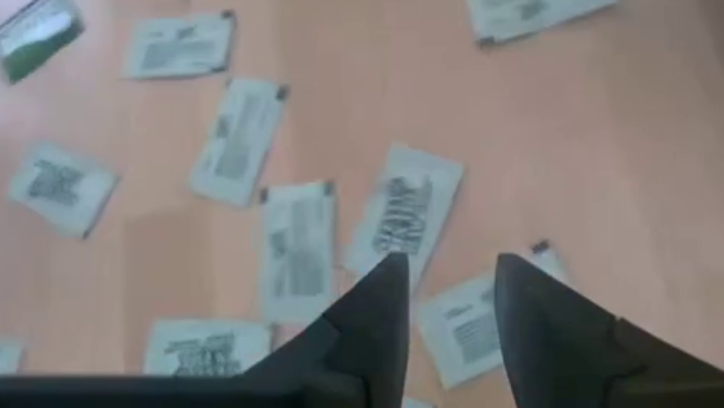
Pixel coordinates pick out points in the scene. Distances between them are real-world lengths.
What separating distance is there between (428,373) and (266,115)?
0.462 ft

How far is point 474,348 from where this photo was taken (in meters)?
0.195

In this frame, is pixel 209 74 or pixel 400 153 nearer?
pixel 400 153

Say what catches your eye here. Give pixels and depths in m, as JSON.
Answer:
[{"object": "loose packets", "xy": [408, 215], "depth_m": 0.216}]

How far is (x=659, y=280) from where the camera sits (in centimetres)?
18.1

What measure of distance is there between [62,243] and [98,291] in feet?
0.114

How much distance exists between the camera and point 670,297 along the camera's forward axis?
179 mm

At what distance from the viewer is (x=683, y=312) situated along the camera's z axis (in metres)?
0.176

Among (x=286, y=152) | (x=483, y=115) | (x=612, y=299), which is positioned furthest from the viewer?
(x=286, y=152)

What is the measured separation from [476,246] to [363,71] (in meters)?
0.098

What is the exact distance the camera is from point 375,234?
0.218 m

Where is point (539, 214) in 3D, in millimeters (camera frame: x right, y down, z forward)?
(73, 4, 200)

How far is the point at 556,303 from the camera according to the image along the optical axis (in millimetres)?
79

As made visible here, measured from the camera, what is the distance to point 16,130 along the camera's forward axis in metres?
0.292

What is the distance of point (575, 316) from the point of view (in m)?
0.074

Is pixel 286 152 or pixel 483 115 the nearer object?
pixel 483 115

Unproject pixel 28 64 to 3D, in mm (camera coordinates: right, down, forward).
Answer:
(-190, -80, 302)

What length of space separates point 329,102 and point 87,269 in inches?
5.66
